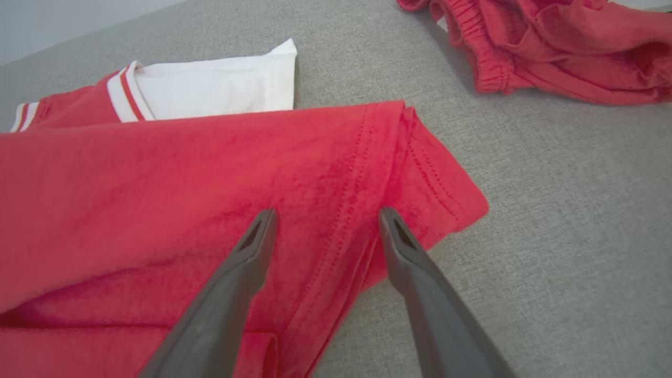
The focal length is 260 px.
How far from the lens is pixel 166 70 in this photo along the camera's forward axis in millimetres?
175

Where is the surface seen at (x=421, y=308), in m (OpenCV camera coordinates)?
(0.023, 0.028, 0.070)

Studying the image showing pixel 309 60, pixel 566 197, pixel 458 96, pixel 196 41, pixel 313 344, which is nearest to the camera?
pixel 313 344

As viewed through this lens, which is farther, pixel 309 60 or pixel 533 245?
pixel 309 60

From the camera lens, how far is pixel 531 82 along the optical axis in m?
0.151

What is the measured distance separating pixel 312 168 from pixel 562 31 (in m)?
0.145

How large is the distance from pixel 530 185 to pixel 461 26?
0.105m

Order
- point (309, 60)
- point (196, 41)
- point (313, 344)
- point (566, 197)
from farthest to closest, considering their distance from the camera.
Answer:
point (196, 41) → point (309, 60) → point (566, 197) → point (313, 344)

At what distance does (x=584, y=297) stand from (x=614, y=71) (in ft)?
0.455

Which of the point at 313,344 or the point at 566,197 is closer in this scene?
the point at 313,344

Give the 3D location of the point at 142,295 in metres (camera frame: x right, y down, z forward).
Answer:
(-0.092, 0.041, 0.117)

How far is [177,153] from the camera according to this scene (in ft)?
0.422

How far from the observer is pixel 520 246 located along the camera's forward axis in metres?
0.131

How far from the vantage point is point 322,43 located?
0.649 ft

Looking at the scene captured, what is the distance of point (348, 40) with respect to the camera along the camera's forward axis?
0.197 m

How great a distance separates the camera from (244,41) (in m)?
0.208

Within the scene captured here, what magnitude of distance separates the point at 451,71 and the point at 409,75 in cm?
3.0

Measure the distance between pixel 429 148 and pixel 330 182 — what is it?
0.056 metres

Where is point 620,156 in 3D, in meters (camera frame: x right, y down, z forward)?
(0.173, -0.031, 0.148)

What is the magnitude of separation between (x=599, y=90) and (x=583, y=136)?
0.033 m

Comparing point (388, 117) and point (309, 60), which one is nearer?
point (388, 117)

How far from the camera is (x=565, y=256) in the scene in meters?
0.128

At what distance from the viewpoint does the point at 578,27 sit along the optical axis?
0.381 ft
